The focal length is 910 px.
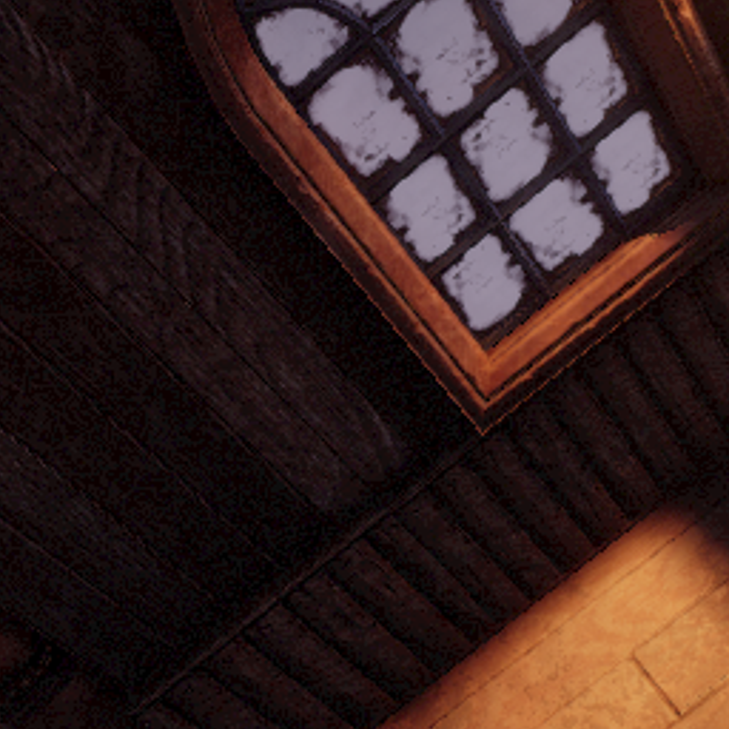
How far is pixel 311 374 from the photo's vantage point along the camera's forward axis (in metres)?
2.79

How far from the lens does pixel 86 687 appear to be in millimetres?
3111

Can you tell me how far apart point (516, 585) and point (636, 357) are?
0.96 metres

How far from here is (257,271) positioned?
2.56 meters

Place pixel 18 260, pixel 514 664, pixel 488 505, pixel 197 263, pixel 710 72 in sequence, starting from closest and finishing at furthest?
pixel 18 260 < pixel 197 263 < pixel 710 72 < pixel 488 505 < pixel 514 664

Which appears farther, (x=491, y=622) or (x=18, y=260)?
(x=491, y=622)

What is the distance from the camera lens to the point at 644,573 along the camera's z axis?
342 cm

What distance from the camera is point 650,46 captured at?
261 cm

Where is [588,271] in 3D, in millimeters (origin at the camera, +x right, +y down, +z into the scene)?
(690, -304, 2970)

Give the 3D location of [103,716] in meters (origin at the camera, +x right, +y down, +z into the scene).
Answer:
(-0.92, 1.22, 3.19)

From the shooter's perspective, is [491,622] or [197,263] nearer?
[197,263]

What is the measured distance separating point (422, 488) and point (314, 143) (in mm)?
1272

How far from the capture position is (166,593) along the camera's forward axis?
3001mm

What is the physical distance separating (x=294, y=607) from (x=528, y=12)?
23.9ft

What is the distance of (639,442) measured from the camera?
3.36m

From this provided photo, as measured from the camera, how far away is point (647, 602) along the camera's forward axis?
335 centimetres

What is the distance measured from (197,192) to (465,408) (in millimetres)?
1122

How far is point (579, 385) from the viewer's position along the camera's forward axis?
3139 millimetres

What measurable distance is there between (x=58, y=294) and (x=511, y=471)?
1.65 m

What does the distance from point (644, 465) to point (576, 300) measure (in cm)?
81

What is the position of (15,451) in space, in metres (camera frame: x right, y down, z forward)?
(-1.02, 0.25, 2.56)

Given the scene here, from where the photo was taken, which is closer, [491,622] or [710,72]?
[710,72]

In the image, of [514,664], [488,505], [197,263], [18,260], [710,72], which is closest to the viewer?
[18,260]
